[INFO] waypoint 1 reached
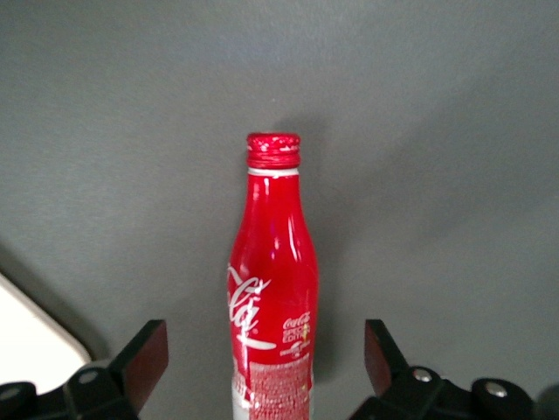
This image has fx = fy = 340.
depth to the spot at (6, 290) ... 7.9 inches.
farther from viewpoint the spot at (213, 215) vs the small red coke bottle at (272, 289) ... The spot at (213, 215).
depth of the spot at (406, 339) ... 9.1 inches.
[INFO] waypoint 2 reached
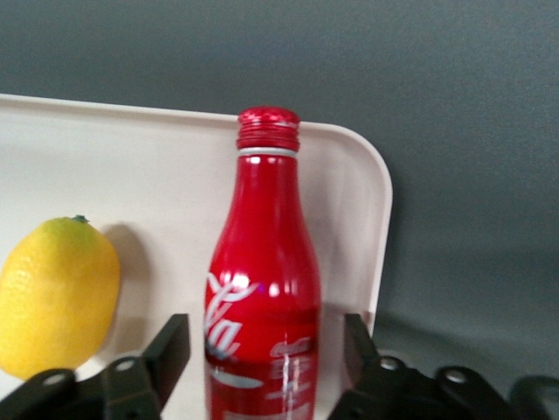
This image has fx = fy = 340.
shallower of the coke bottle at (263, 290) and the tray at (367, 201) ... The coke bottle.
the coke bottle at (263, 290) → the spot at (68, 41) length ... 8.5 inches.
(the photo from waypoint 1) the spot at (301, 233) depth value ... 6.7 inches.
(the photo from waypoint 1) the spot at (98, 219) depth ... 7.9 inches.
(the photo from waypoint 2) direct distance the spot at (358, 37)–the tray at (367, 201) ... 3.6 inches.
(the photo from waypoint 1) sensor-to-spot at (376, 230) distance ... 8.3 inches.
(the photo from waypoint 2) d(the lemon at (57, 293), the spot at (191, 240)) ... 2.8 inches.
